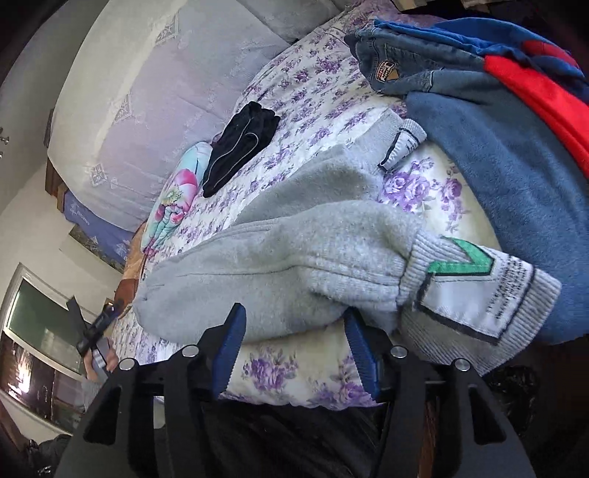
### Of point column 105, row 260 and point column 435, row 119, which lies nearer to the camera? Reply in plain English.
Closer: point column 435, row 119

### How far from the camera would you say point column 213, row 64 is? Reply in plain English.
Depth: 632mm.

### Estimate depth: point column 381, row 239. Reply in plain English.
Point column 381, row 239 sits about 102mm away.

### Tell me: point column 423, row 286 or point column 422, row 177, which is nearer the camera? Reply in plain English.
That's point column 423, row 286.

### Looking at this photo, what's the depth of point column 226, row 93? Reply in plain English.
It's about 751mm away.

